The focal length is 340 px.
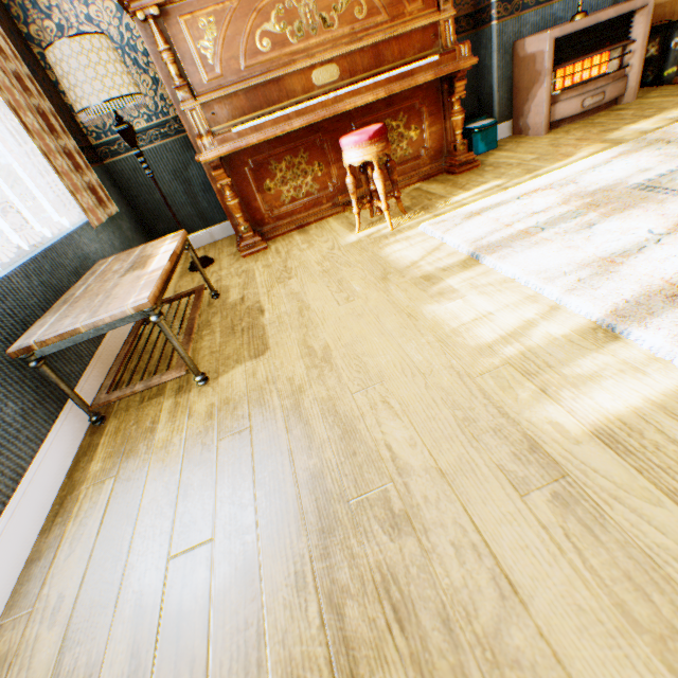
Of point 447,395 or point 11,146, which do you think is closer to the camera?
point 447,395

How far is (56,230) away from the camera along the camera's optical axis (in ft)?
8.00

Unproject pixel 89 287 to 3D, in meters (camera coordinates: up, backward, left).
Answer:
(0.29, -1.92, 1.41)

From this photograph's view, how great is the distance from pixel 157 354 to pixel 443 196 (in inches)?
108

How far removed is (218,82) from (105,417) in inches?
107

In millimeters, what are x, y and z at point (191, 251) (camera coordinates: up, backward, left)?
(641, -2486, 1084)

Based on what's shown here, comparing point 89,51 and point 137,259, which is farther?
point 89,51

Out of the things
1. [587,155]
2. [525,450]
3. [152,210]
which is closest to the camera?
[525,450]

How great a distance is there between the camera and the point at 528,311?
1562 millimetres

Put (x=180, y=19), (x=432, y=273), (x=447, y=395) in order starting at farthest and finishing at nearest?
(x=180, y=19) → (x=432, y=273) → (x=447, y=395)

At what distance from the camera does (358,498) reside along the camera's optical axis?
3.58ft

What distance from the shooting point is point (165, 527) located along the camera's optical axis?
121cm

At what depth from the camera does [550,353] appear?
1.34 metres

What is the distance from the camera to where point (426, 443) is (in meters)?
1.18

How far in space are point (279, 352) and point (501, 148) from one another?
367 cm

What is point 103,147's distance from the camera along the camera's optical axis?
346cm

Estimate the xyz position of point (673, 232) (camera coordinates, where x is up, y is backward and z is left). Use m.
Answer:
(0.52, -1.66, -1.64)

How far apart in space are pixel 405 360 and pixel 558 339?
0.62 m

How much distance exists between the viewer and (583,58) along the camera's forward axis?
3518mm

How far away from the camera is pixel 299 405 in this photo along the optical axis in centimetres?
150

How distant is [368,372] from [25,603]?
4.74 feet

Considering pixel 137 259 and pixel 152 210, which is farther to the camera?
pixel 152 210

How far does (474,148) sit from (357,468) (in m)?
3.98
